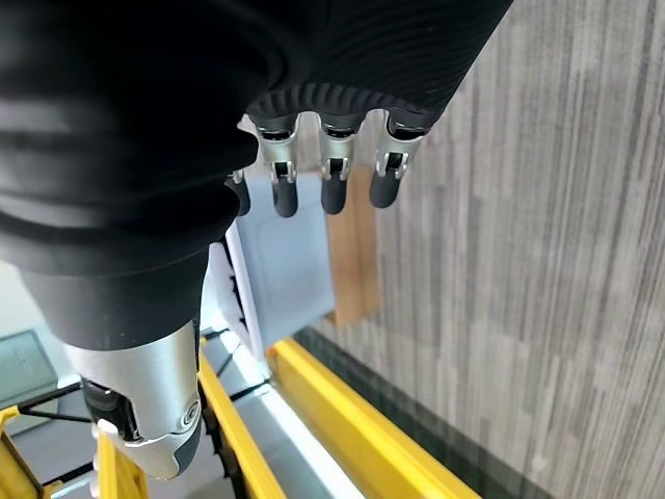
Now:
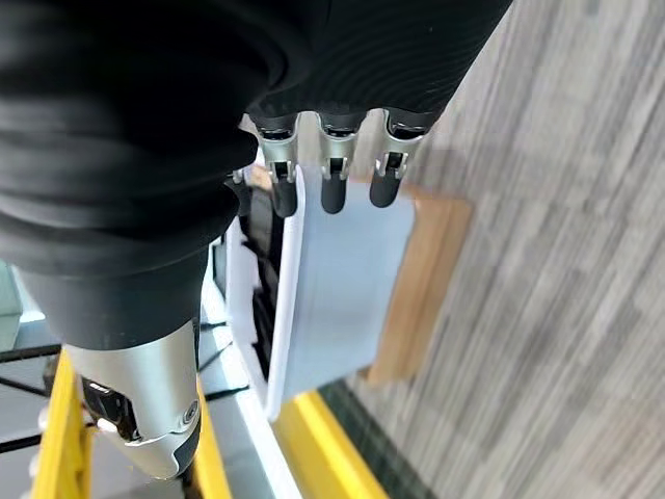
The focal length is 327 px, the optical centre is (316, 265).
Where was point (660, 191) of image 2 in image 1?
[456, 110]
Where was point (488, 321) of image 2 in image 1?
[404, 245]
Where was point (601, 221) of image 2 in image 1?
[434, 144]
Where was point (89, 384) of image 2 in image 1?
on the gripper
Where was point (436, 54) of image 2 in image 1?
on the gripper
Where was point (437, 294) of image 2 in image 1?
[365, 238]
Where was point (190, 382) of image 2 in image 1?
on the gripper
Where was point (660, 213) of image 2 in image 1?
[461, 125]
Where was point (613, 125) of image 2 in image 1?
hidden
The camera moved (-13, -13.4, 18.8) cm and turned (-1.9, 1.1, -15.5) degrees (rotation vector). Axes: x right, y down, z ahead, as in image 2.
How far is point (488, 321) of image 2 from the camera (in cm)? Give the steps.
Match in image 1: (404, 245)
Lens distortion: small
Without the rotation = (404, 245) rotated by (1.9, -1.1, 15.5) degrees = (401, 258)
Shift in x = 401 − 488 = -87 px
Pixels from centre = 401 − 316 = 85 px
Depth = (focal length × move right − pixels from centre × move ahead) / shift = (327 × (-13) − 85 × 18.8) / (-87) = (-4251 − 1598) / (-87) = -5849 / (-87) = 67.2 cm
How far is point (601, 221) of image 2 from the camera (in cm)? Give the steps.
Match in image 1: (434, 144)
Lens distortion: small
Without the rotation = (434, 144) rotated by (1.9, -1.1, 15.5) degrees = (458, 168)
Shift in x = 458 − 601 = -143 px
Pixels from centre = 458 − 316 = 142 px
Depth = (focal length × move right − pixels from centre × move ahead) / shift = (327 × (-13) − 142 × 18.8) / (-143) = (-4251 − 2669.6) / (-143) = -6920.6 / (-143) = 48.4 cm
